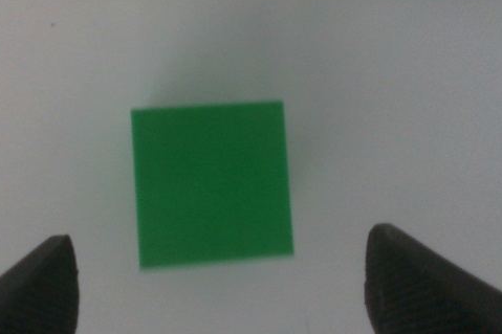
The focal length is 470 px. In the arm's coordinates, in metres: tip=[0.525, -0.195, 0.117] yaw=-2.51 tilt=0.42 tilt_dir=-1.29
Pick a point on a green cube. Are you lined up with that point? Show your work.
Green cube: at (211, 183)
Where the gripper would land: (206, 244)
Offset right in the image ≈ 0.001 m
Offset up in the image ≈ 0.020 m
Image right, in the arm's axes = (cos(yaw), sin(yaw)) = (cos(-2.51), sin(-2.51)) = (-0.807, -0.590)
Image up, in the arm's axes = (-sin(yaw), cos(yaw)) = (0.590, -0.807)
Move = offset right · image right + offset up · image up = 0.001 · (-0.807, -0.590) + 0.020 · (0.590, -0.807) = (0.011, -0.017) m
Goal = tip + move = (0.525, -0.195) + (0.011, -0.017) = (0.536, -0.212) m
Length of the move = √(0.011² + (-0.017)²) = 0.02025 m
Lined up (within 0.02 m)? 0.02025 ≥ 0.02, so no
